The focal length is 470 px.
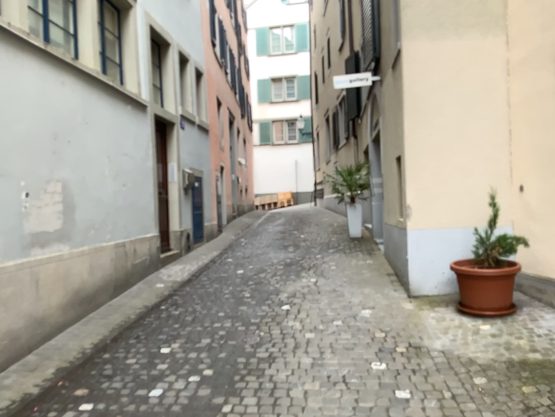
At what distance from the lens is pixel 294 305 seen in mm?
4817

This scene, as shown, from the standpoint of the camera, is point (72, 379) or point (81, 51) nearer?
point (72, 379)

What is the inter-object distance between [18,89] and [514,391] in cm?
419

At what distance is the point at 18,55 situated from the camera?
3765 millimetres

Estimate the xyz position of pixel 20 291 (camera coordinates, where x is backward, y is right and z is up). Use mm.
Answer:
(-3653, -2015, -653)

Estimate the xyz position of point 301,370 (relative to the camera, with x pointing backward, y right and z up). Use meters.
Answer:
(-3.29, 0.17, -1.14)

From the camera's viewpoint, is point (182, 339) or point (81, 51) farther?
point (81, 51)

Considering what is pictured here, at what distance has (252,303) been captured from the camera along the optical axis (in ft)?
16.3

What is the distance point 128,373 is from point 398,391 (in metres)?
1.86

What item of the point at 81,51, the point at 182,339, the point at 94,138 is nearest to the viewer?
the point at 182,339

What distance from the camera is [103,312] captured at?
4755 millimetres

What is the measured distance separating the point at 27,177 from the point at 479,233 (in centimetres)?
404

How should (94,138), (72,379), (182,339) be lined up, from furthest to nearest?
(94,138) > (182,339) > (72,379)

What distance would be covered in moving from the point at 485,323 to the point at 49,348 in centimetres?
364

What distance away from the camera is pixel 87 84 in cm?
479

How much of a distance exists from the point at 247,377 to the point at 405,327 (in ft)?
5.05

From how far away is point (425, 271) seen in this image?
473 cm

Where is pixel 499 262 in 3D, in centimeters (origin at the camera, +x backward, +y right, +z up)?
(-428, 201, -49)

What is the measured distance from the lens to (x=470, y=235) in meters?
4.75

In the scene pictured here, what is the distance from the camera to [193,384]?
123 inches

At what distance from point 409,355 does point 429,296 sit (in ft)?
4.77

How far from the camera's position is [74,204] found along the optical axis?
4486 millimetres
